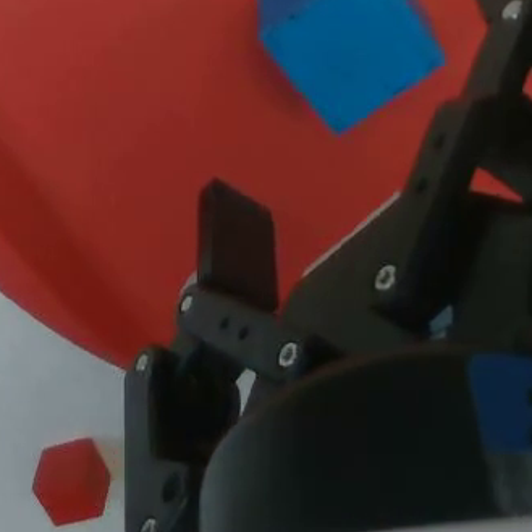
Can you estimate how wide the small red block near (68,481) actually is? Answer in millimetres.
~44 millimetres
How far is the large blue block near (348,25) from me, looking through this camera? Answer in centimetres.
~34.9 centimetres
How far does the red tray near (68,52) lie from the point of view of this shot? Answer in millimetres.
~408 millimetres
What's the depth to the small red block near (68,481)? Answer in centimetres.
~50.9 centimetres
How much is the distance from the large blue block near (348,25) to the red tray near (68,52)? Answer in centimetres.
~12.3 centimetres
